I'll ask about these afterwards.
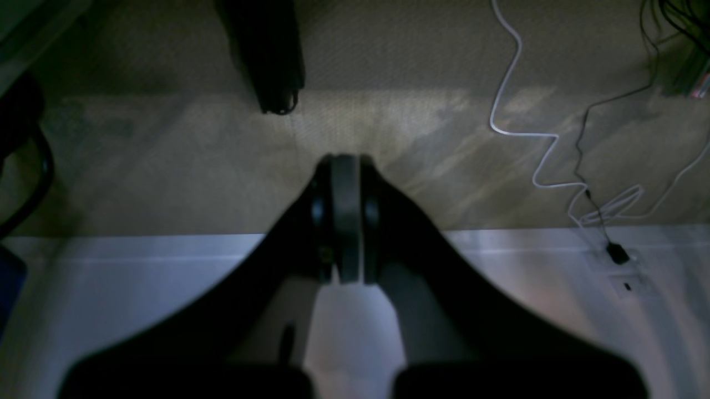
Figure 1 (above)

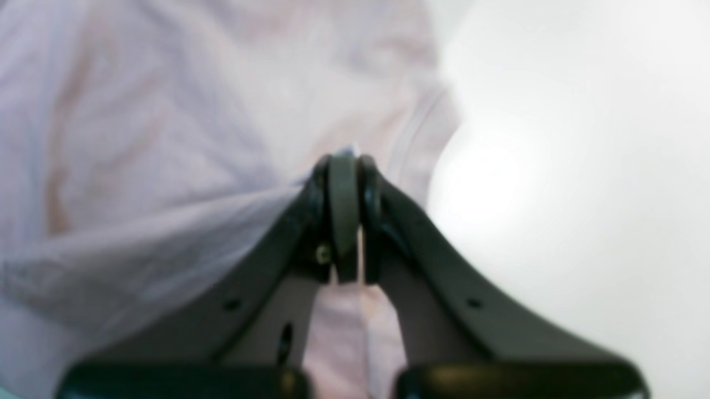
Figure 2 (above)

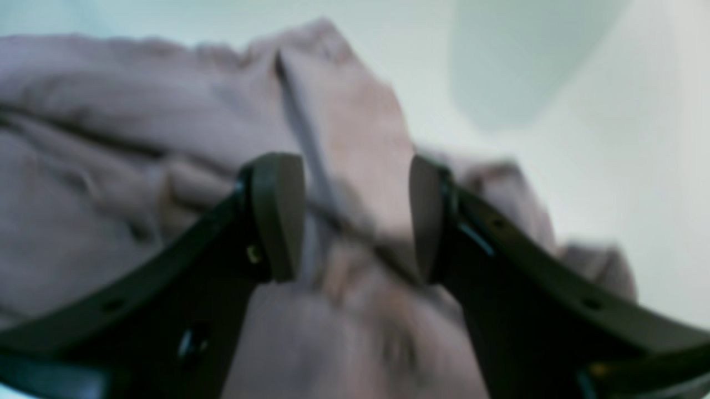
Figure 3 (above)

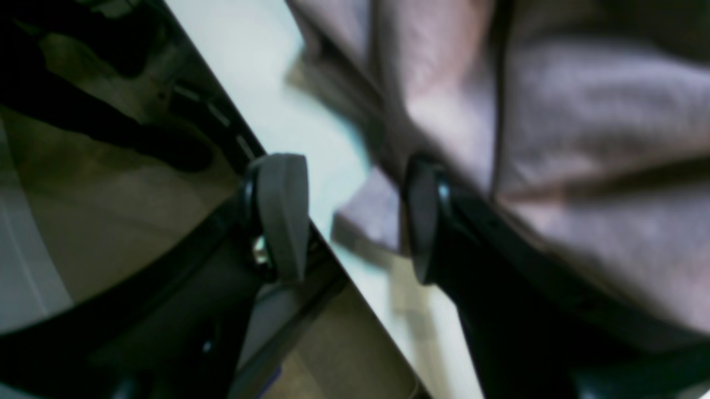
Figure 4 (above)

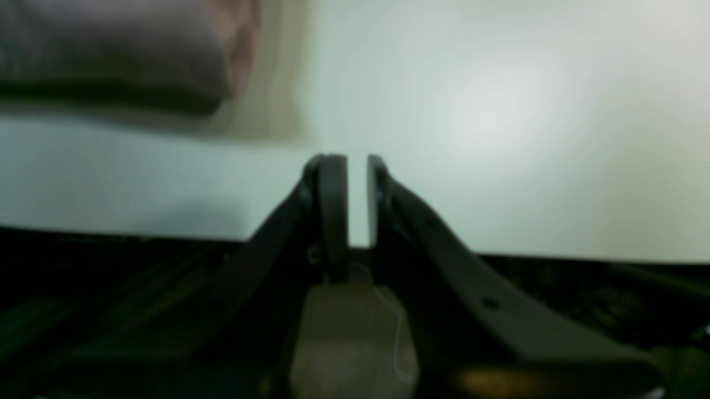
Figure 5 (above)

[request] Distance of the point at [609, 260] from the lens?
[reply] 224 millimeters, roughly.
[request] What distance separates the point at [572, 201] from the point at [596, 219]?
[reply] About 26 millimeters apart.
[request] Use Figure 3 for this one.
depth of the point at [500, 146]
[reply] It's roughly 189 millimeters from the lens.
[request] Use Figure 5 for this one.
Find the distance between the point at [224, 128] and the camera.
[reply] Somewhere near 170 millimeters.
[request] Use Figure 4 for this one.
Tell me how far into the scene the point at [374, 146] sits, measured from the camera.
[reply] It's about 134 millimeters away.
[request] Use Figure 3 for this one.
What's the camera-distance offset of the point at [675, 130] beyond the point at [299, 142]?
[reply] About 53 millimeters.
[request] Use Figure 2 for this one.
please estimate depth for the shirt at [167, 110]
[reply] Roughly 173 millimeters.
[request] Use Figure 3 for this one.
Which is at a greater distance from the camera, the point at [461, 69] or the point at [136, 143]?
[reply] The point at [461, 69], I'd say.
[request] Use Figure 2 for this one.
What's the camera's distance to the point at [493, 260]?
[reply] The camera is 198 millimeters from the point at [493, 260].
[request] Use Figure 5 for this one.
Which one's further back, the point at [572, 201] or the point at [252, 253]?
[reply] The point at [572, 201] lies farther out.
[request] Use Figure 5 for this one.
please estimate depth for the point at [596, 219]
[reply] Its depth is about 218 millimeters.
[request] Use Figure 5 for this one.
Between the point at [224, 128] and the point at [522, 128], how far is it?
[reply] approx 187 millimeters
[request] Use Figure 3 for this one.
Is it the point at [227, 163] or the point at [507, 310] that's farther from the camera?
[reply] The point at [227, 163] sits farther back.
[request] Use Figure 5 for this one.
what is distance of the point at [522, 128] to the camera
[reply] Estimated at 201 millimeters.
